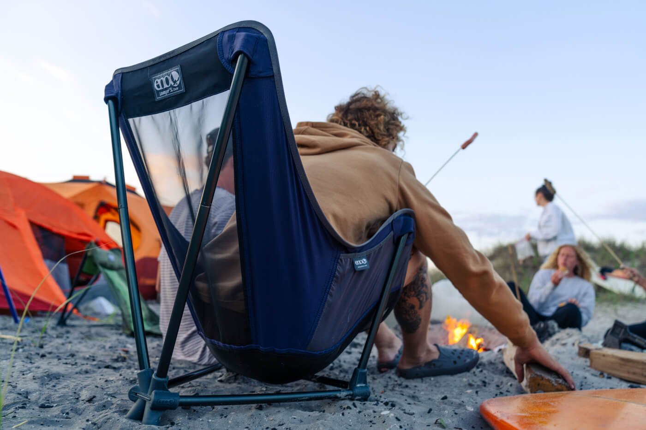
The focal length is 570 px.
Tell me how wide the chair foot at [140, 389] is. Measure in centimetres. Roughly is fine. Approximately 4 cm
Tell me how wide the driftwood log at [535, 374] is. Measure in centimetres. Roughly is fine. Approximately 8 cm
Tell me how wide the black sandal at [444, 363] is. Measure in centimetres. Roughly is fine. Approximately 10 cm
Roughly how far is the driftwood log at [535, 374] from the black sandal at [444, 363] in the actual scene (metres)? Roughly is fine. Approximately 0.28 m
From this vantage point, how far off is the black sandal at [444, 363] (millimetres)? Approximately 1749 mm
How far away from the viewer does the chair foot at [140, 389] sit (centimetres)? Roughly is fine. Approximately 119 cm
